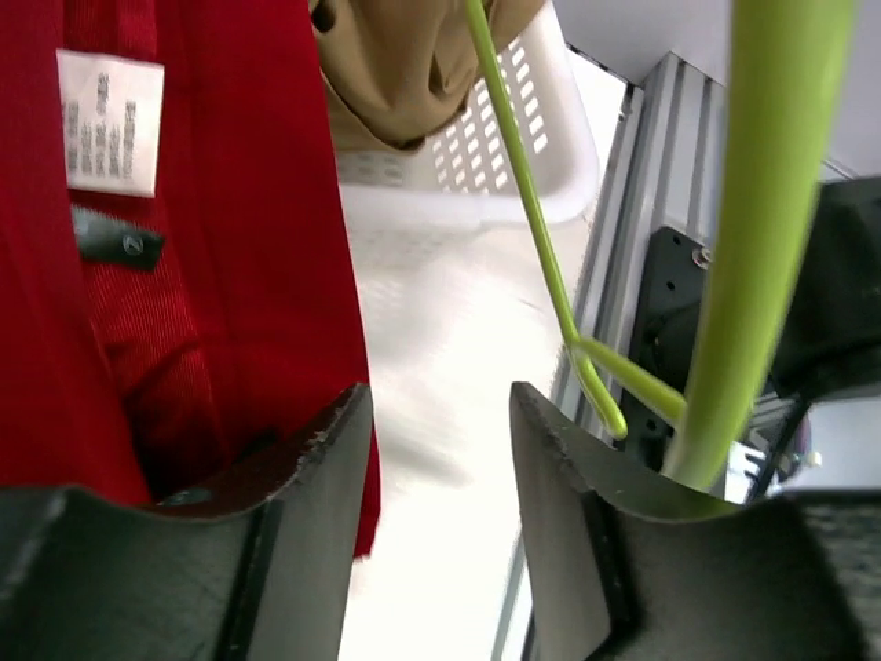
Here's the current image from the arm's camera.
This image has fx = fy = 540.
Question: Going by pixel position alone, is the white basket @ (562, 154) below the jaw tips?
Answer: no

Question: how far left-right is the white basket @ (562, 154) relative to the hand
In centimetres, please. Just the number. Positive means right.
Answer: +5.3

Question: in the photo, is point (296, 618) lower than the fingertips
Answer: yes

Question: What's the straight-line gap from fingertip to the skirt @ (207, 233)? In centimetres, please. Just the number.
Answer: 8.1

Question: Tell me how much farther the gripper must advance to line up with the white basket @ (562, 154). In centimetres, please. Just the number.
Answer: 11.8

